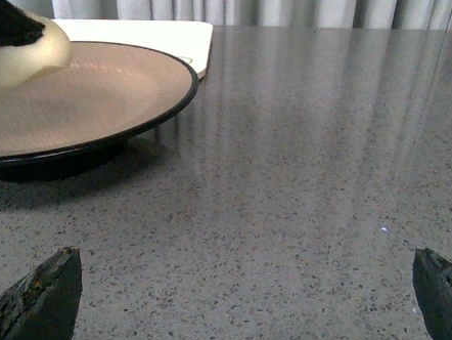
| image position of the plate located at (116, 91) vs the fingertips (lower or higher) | higher |
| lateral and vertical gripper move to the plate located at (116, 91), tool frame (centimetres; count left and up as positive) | (8.3, -4.4) |
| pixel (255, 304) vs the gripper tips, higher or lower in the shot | lower |
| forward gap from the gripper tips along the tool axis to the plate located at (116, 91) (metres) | 0.248 |
